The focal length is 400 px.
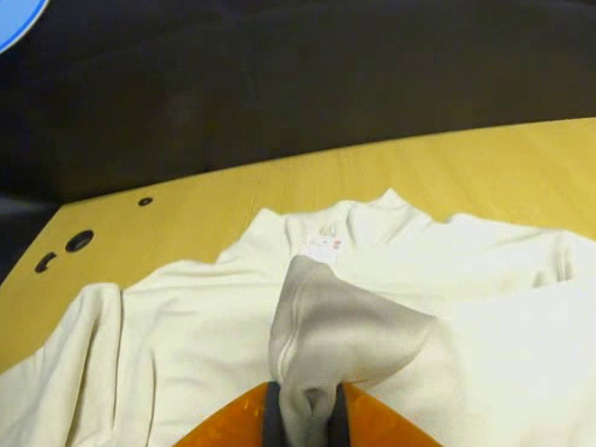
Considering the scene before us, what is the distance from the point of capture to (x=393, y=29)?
395 mm

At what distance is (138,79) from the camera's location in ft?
1.457

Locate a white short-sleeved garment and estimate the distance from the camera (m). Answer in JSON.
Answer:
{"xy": [203, 335], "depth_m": 0.312}

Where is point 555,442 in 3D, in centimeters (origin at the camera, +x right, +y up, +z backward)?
(15.5, -15.0, -15.6)

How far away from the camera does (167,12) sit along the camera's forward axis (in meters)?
0.367

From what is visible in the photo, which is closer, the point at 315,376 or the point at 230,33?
the point at 315,376

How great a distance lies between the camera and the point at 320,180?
0.503 metres

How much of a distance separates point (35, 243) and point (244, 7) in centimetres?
54.9

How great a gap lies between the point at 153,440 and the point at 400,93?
51.8 centimetres

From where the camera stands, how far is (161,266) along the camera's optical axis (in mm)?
429

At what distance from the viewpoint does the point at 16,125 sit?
465 millimetres

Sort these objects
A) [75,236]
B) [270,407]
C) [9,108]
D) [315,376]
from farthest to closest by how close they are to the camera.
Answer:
[75,236] > [9,108] > [315,376] > [270,407]

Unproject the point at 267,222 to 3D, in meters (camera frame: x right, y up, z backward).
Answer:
(-0.034, 0.001, -0.428)

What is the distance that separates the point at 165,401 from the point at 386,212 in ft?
0.963

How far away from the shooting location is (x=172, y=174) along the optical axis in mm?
594

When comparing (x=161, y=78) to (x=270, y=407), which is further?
(x=161, y=78)

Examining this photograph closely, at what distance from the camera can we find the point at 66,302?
16.19 inches

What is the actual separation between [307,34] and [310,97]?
0.104 meters
